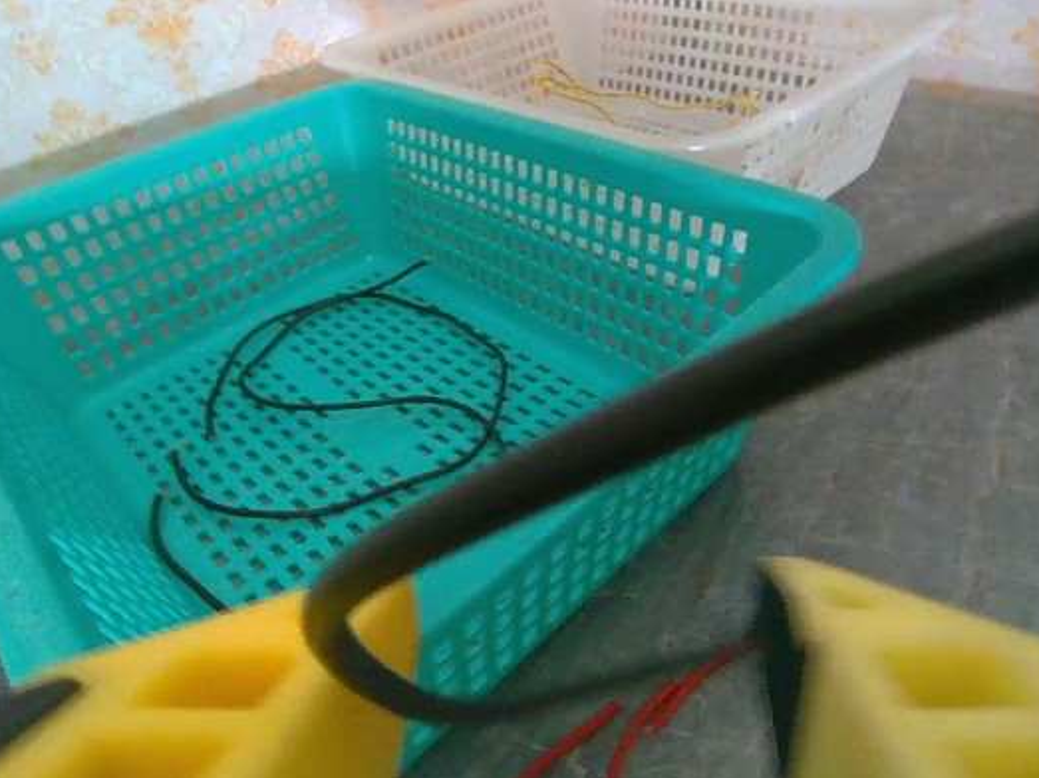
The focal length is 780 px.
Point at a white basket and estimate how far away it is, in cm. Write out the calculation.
Position in the image: (817, 40)
Opposite edges: (390, 31), (896, 101)
Size in pixels = √((896 − 390)² + (101 − 31)²) = 511 px
Physical size ≈ 35.4 cm
Distance = focal length × physical size ÷ size in pixels = 780 × 35.4 ÷ 511 = 54.0 cm
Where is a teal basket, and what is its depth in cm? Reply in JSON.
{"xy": [602, 259], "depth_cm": 35.4}
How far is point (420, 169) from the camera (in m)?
0.441
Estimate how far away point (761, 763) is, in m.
0.224
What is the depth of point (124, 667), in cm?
6.8
